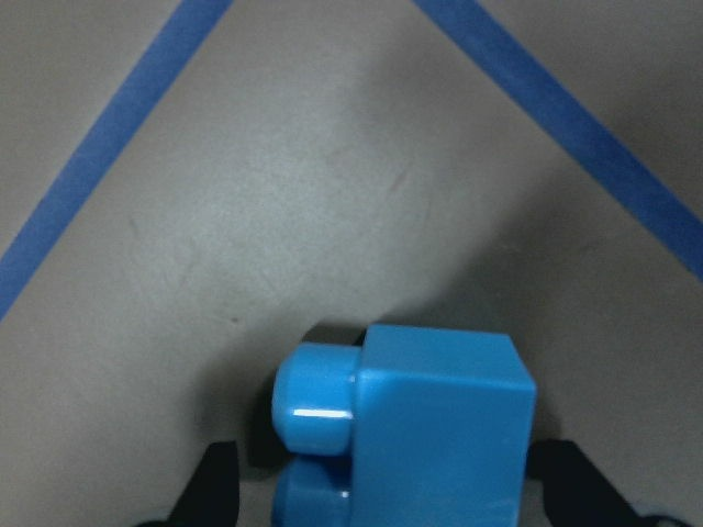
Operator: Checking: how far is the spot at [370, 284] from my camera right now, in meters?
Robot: 0.136
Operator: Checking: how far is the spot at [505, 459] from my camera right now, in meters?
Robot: 0.110
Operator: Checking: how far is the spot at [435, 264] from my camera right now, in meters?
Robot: 0.133
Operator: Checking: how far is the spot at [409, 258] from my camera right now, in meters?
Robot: 0.133
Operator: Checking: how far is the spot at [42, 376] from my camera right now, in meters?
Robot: 0.151
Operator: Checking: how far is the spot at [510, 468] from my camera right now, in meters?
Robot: 0.110
